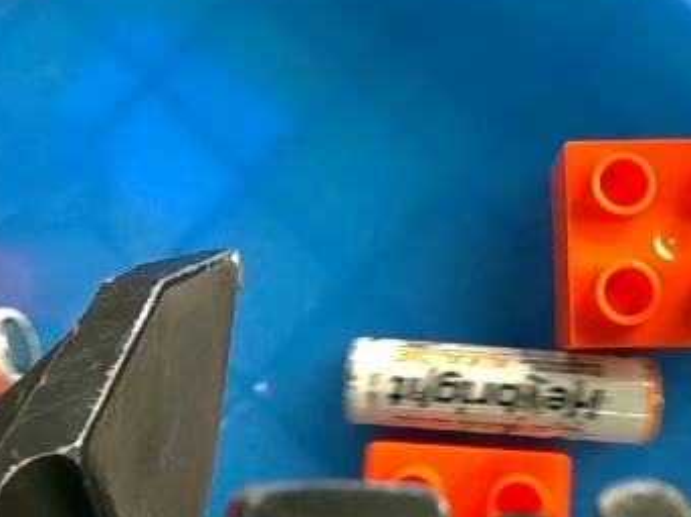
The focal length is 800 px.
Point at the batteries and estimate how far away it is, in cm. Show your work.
Location: (504, 390)
Endpoints: (347, 379), (663, 404)
Size in pixels = sqrt((663 - 347)**2 + (404 - 379)**2) = 317 px
True size ~ 4.7 cm
Depth = focal length * true size / size in pixels = 800 * 4.7 / 317 = 11.9 cm
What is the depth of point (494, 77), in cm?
13.8
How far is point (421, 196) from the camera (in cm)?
13.6
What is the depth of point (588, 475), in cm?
12.9
